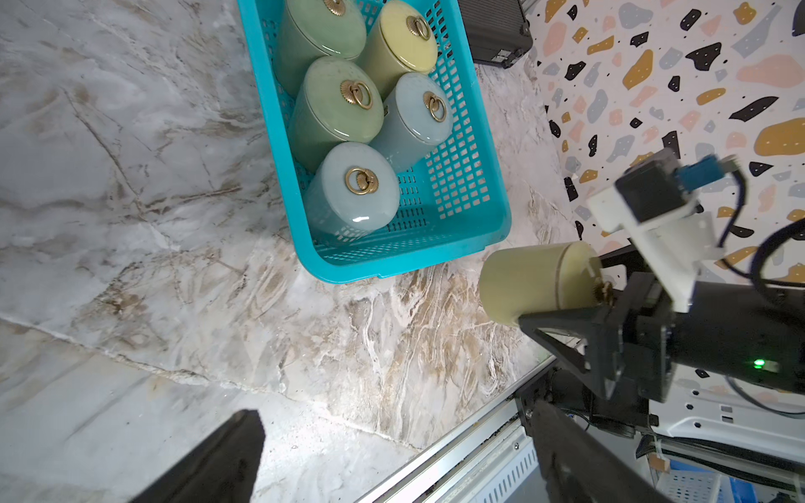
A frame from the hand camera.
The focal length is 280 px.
Q: In this view, are the fingertips located to the left of the teal basket at (x=454, y=215)?
A: Yes
Q: The teal basket at (x=454, y=215) is the target. Does the canister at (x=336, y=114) need to go farther from the camera or closer to it to reach it? Answer with one word.
A: Farther
Q: which way from the gripper is the canister in the image, left or right?
A: Left
